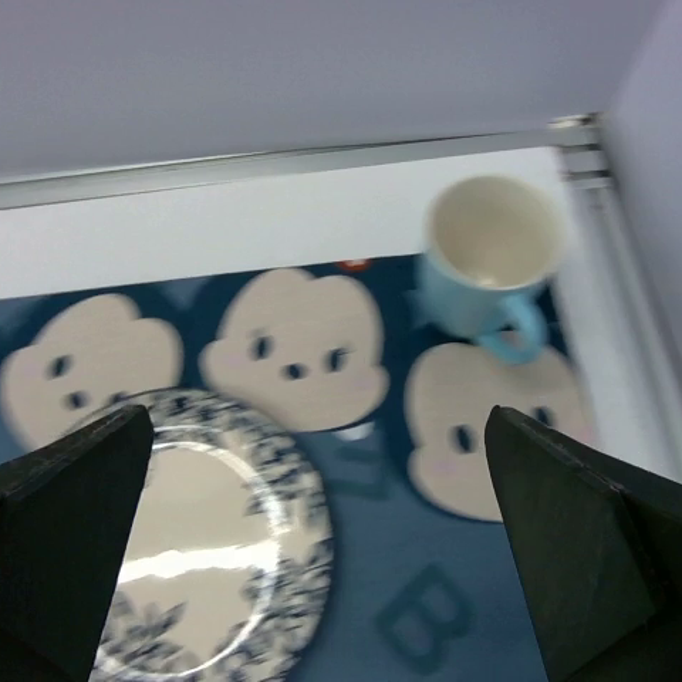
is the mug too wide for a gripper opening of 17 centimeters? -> no
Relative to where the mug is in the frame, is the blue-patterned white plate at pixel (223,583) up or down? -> down
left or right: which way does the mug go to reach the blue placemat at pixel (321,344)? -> left
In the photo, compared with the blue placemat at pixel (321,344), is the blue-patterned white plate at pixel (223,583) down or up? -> down
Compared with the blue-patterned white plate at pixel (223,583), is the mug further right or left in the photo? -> right
